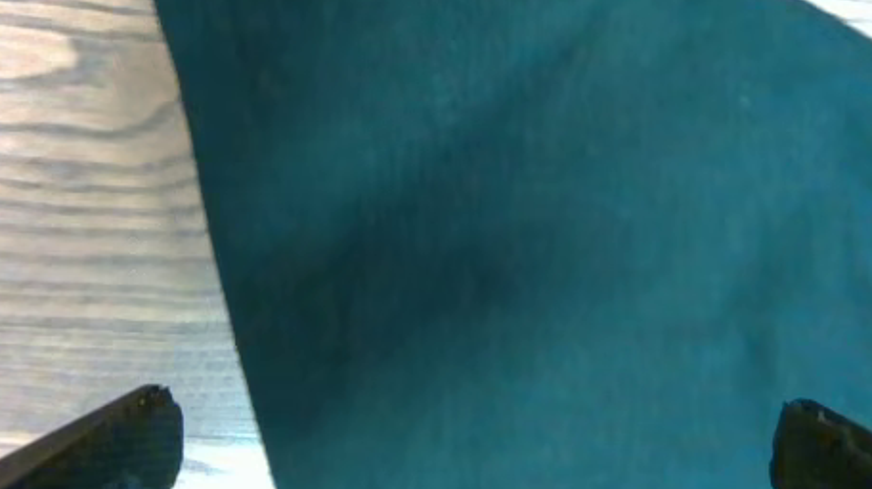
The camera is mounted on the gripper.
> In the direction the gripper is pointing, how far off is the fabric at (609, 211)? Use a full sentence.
Moving straight along its axis, the tool tip reaches the level of the fabric at (609, 211) after 3.8 inches.
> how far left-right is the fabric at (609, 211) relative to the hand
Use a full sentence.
For the fingers to line up with the fabric at (609, 211), the hand should shift 1.5 inches to the right.
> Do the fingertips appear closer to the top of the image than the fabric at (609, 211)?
No.
